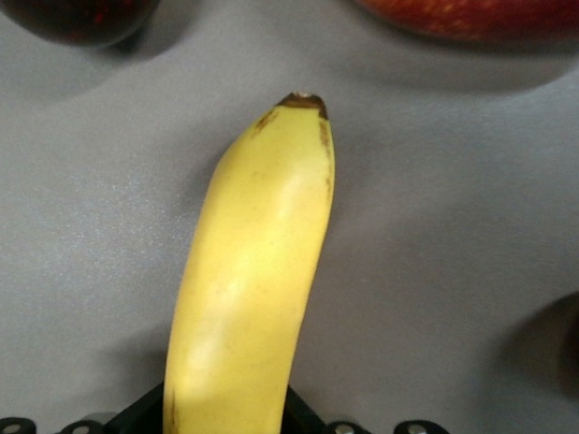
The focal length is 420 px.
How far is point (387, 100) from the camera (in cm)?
14.7
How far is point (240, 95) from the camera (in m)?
0.149
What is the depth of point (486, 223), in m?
0.153
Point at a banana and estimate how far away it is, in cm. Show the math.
Position in the image: (261, 228)
Edge pixels: (180, 288), (304, 308)
Size in the image = sqrt((304 - 180)^2 + (308 - 288)^2) = 126 px
Actual size ≈ 3.6 cm
Depth = focal length * actual size / size in the image = 420 * 3.6 / 126 = 12.0 cm
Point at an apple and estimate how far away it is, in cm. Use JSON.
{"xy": [482, 13], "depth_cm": 11.1}
